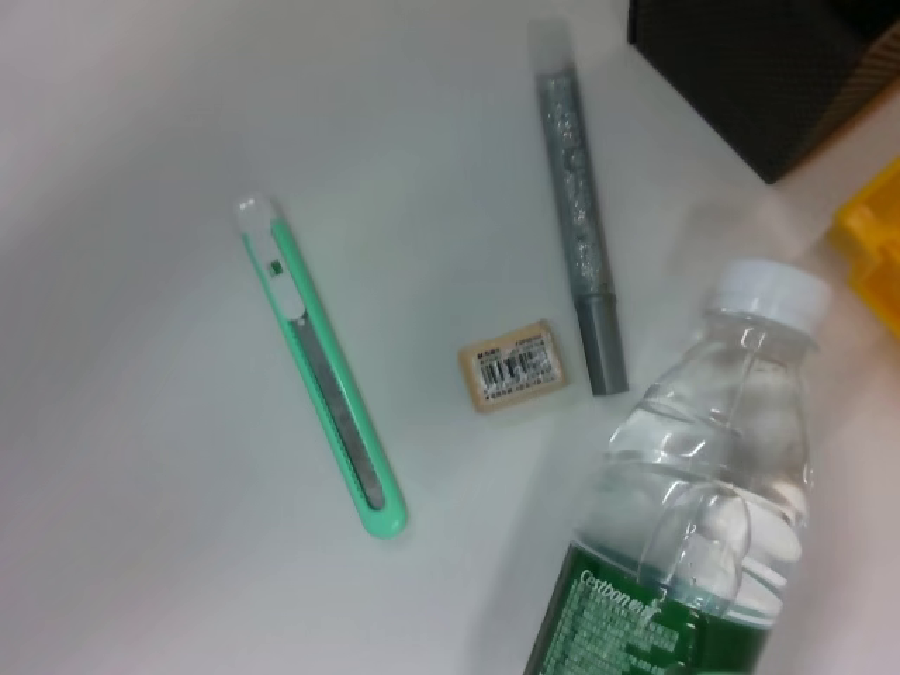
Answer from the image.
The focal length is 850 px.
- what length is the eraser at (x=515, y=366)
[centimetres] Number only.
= 3.2
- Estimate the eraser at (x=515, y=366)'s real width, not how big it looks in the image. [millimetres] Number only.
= 23
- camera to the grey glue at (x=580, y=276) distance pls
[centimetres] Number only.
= 28.2
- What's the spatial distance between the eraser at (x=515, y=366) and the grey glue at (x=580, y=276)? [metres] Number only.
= 0.037
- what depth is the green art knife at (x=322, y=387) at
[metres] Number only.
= 0.295
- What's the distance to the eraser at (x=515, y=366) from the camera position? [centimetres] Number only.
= 28.1
